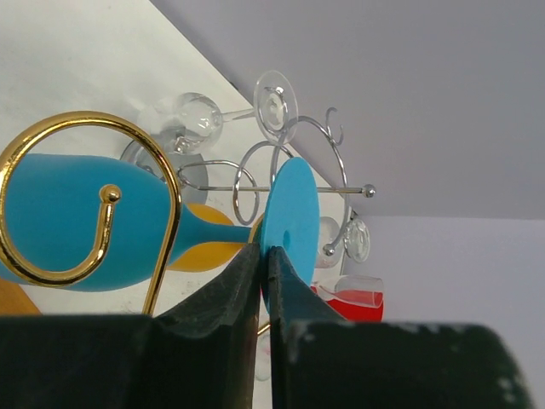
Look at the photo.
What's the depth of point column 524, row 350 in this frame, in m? 0.793 m
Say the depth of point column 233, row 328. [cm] 6.8 cm
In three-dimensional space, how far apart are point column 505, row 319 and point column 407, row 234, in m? 0.312 m
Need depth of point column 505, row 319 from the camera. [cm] 83.4 cm
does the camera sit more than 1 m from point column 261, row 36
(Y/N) N
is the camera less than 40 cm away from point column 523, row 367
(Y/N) N
